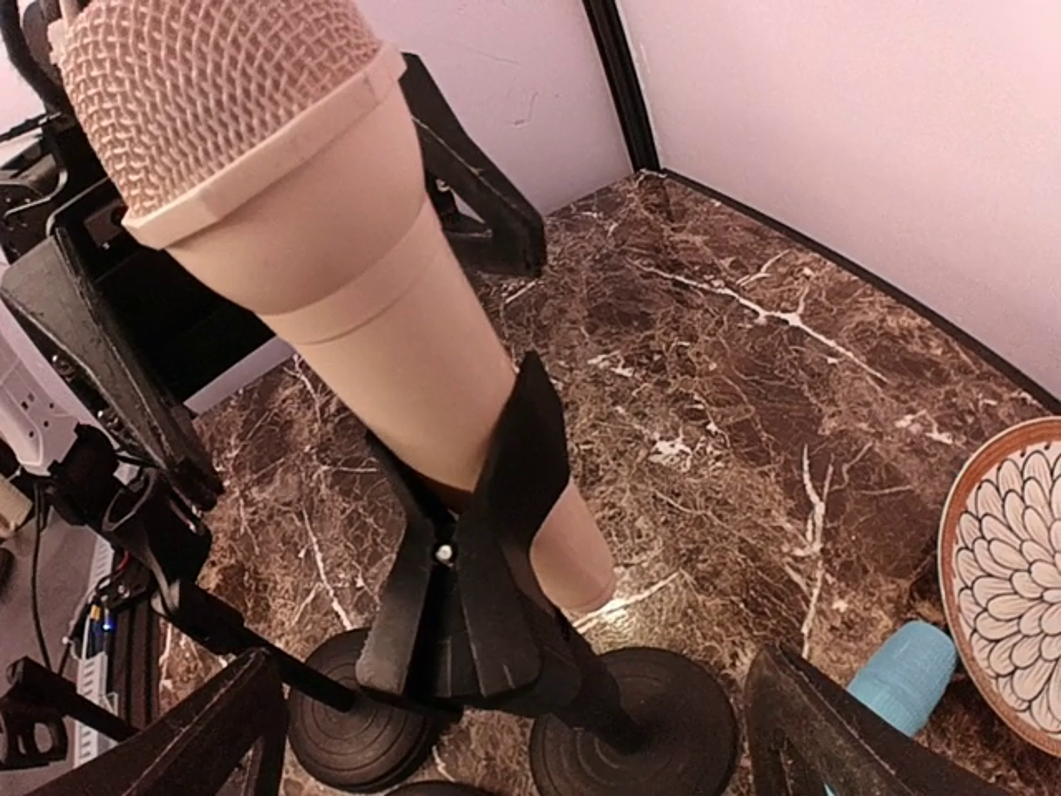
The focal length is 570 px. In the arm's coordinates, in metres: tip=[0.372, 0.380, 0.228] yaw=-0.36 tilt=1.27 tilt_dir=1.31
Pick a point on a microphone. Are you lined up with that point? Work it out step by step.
Microphone: at (249, 125)
Where the gripper would land, going straight down: (517, 687)
Offset right in the image ≈ -0.005 m
Offset up in the image ≈ 0.033 m
Image right, in the arm's axes = (cos(yaw), sin(yaw)) = (cos(-0.36), sin(-0.36)) = (0.936, -0.352)
Image up, in the arm's axes = (-sin(yaw), cos(yaw)) = (0.352, 0.936)
Move = offset right × image right + offset up × image up = -0.005 × (0.936, -0.352) + 0.033 × (0.352, 0.936) = (0.007, 0.033) m
Goal = tip + move = (0.372, 0.380) + (0.007, 0.033) = (0.379, 0.413) m
Length of the move = √(0.007² + 0.033²) = 0.034 m
Lined up (within 0.02 m)? 0.034 ≥ 0.02, so no
